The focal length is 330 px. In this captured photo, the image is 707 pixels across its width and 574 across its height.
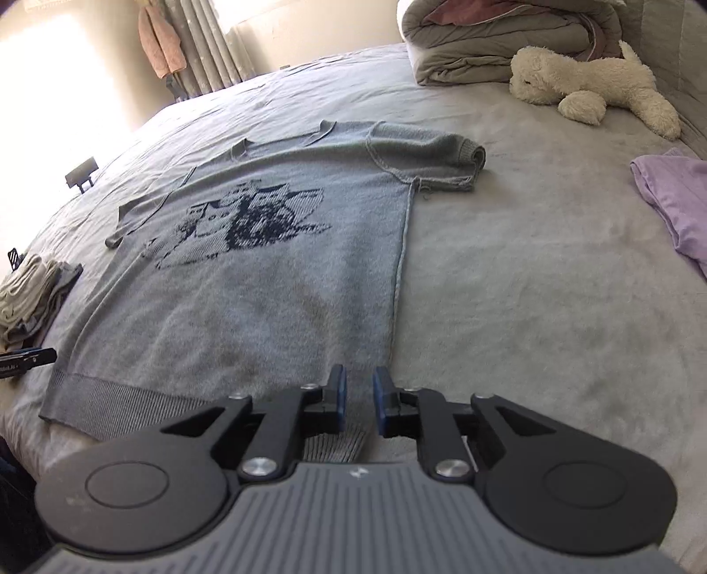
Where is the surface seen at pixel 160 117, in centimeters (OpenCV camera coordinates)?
(-109.1, -97.6, 139.4)

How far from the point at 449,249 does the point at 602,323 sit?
141 millimetres

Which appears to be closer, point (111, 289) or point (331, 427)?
point (331, 427)

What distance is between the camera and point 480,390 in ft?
0.607

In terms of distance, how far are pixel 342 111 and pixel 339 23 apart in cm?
208.2

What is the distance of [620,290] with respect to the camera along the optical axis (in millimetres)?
196

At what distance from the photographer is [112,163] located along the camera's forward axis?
109.5cm

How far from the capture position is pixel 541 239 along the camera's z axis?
0.251 meters

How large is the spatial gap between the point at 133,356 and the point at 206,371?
0.111 m

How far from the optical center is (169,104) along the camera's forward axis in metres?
2.159

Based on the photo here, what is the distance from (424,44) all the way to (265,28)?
2.219 meters

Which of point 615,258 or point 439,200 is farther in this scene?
point 439,200

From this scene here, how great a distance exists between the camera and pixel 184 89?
7.077 ft

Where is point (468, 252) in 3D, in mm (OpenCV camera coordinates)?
(94, -33, 263)

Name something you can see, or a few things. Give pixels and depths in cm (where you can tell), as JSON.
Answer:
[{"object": "purple garment", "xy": [676, 203]}, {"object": "cream plush toy", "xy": [592, 88], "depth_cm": 35.6}]

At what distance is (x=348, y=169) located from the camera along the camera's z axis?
1.337 ft

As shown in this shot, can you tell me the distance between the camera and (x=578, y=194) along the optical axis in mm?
276
